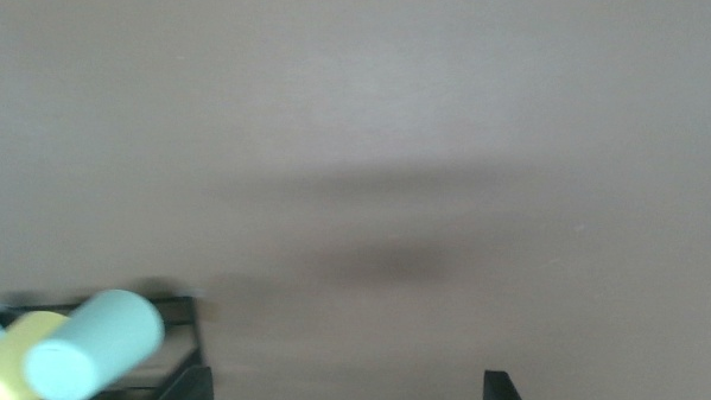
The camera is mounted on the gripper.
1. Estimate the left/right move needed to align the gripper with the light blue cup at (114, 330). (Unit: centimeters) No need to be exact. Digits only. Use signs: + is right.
-21
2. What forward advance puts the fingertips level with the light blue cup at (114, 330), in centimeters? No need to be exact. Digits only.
21
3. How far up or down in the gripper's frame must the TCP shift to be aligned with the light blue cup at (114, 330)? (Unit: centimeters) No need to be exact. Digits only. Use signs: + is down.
6
